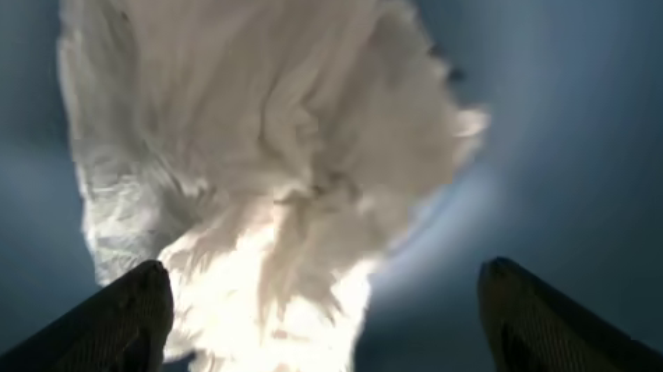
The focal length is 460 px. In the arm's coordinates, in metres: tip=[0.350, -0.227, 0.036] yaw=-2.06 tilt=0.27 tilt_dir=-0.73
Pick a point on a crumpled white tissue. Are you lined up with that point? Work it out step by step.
Crumpled white tissue: at (263, 137)
Where the gripper would land: (313, 250)
Gap right in the picture ≈ -0.012 m
Gap up in the picture ≈ 0.027 m
Picture right, in the arm's axes = (cos(yaw), sin(yaw)) = (cos(-2.06), sin(-2.06)) = (-0.470, -0.883)
Picture up, in the arm's axes = (-sin(yaw), cos(yaw)) = (0.883, -0.470)
Move = gap right × picture right + gap up × picture up = -0.012 × (-0.470, -0.883) + 0.027 × (0.883, -0.470) = (0.029, -0.002) m
Goal = tip + move = (0.350, -0.227) + (0.029, -0.002) = (0.379, -0.229) m
Distance to move = √(0.029² + (-0.002)²) = 0.029 m
Lined up (within 0.02 m)? 0.029 ≥ 0.02, so no
